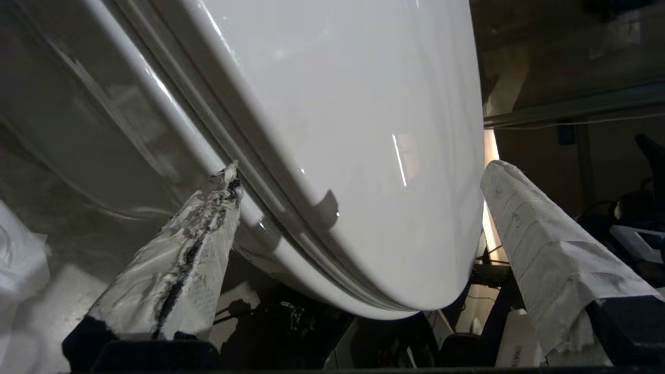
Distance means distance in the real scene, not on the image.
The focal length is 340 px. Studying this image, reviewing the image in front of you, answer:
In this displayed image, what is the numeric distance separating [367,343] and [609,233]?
419mm

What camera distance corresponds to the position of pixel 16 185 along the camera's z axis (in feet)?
1.414

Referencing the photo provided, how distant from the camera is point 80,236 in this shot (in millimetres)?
475

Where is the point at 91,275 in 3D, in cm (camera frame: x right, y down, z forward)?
(-35.1, 12.4, 47.8)

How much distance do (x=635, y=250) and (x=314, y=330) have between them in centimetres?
49.4

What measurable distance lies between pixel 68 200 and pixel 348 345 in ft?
1.482

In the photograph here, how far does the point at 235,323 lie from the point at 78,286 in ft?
0.870

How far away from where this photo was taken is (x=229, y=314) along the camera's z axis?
0.624 meters

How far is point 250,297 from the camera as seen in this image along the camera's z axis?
0.655 metres

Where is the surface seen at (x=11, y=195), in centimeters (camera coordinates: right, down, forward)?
(-41.6, 0.7, 42.7)

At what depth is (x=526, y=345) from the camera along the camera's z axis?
412 mm

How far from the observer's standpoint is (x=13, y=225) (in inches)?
16.54

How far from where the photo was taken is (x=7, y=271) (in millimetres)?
399

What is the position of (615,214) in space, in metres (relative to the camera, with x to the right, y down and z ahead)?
(0.445, 0.039, 0.528)

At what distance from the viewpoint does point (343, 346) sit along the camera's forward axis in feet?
1.587

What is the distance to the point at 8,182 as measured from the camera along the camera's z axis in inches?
16.79
